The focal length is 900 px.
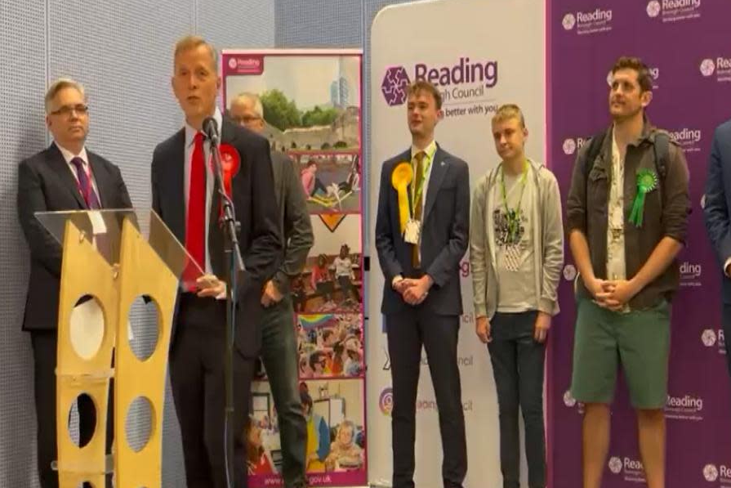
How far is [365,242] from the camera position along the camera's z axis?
5.80 m

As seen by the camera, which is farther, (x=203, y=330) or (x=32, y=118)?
(x=32, y=118)

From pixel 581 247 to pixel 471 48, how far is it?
1.27 m

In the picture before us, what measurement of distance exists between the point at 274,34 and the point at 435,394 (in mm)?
3131

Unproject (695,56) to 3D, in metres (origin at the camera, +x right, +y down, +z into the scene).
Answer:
(1.46, -0.83, 3.90)

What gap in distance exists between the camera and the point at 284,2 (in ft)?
20.3

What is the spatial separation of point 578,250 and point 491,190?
0.55 metres

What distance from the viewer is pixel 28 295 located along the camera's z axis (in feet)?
13.1

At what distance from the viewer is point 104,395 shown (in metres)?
2.98

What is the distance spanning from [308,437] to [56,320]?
1.44m

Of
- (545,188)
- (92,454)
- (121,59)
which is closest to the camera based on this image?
(92,454)

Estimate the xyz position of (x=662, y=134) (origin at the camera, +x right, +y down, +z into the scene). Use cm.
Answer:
(124, -46, 369)

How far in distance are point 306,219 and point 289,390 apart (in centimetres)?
84

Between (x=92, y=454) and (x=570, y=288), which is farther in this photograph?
(x=570, y=288)

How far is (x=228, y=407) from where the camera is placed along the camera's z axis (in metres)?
2.58

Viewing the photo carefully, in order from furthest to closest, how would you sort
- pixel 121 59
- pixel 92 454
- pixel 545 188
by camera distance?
pixel 121 59 → pixel 545 188 → pixel 92 454

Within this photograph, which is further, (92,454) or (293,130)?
(293,130)

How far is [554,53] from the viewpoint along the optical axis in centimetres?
426

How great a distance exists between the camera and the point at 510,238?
4035 millimetres

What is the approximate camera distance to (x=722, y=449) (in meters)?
3.81

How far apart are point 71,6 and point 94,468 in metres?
2.49

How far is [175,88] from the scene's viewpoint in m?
3.00

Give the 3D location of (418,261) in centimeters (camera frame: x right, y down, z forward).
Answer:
(24, 8, 408)
